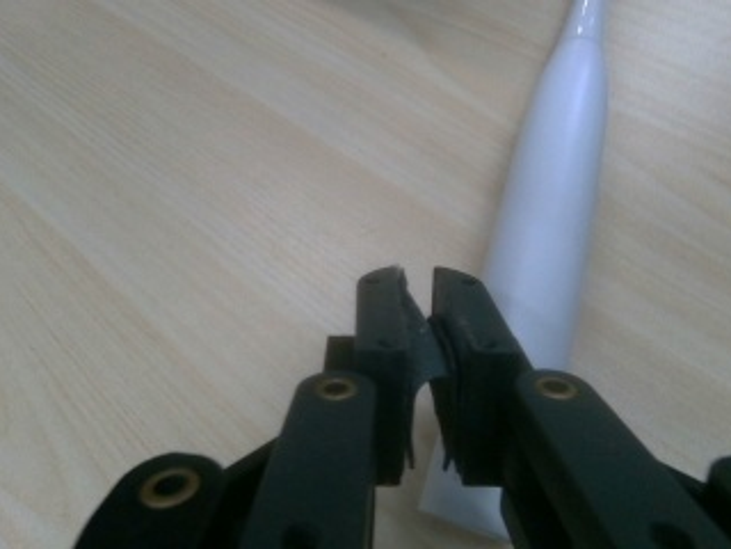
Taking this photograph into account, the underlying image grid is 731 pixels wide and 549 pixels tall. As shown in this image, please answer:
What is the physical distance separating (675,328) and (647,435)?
0.103 feet

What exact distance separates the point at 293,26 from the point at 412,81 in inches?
2.27

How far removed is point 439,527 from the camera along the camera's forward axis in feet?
0.37

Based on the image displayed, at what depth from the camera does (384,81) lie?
183 millimetres

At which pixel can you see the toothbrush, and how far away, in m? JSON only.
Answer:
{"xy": [553, 218], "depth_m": 0.137}

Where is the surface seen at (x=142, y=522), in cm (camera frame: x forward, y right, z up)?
(5.2, -2.3, -2.6)

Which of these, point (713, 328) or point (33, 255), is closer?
point (713, 328)

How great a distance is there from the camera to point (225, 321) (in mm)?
148

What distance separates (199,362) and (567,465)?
0.370ft

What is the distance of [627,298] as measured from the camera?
0.462 feet

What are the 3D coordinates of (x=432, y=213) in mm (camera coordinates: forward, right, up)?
(157, 21, 19)

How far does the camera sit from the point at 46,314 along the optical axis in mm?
154

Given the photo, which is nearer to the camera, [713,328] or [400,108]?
[713,328]

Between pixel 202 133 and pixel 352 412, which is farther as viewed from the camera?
pixel 202 133

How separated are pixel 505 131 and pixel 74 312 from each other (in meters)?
0.15

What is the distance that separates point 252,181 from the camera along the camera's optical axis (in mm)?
169

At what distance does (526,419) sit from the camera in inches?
2.57

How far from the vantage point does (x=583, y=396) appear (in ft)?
0.22
